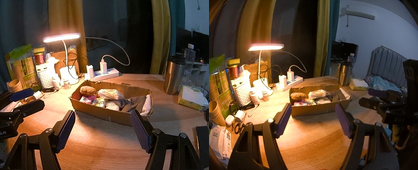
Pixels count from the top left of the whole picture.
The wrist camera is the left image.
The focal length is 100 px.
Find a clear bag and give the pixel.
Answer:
(111, 94)

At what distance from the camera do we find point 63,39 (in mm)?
343

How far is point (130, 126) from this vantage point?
27.6 centimetres

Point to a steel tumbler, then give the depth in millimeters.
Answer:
[173,76], 333 millimeters

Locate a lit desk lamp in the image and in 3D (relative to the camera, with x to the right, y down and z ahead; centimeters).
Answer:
[62, 37], at (-16.5, -18.6, 32.8)

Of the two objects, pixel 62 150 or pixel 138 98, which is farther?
pixel 138 98

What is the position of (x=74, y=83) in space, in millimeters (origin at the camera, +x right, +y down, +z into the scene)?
(-163, -9, 511)

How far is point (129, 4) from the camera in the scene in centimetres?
69.7

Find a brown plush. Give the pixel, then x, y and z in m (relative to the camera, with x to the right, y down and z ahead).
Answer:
[87, 90], at (-0.057, 0.019, 0.335)

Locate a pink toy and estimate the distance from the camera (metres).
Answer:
(86, 99), 0.337 metres

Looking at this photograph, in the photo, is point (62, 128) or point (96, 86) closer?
point (62, 128)

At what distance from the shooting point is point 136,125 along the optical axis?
0.310ft

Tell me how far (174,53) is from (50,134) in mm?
1178

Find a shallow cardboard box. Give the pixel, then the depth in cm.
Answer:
(104,113), 28.0 cm

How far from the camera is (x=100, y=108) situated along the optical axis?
0.877ft

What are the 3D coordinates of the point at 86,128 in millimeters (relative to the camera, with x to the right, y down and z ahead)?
(-58, 136, 283)

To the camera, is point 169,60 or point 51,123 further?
point 169,60

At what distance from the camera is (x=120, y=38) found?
82.3 centimetres

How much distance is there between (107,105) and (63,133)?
0.26 m

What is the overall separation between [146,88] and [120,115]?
0.841 feet

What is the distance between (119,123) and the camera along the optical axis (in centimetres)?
29.0

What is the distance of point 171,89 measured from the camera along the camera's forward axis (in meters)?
0.36

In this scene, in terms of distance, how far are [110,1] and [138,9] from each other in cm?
29.2
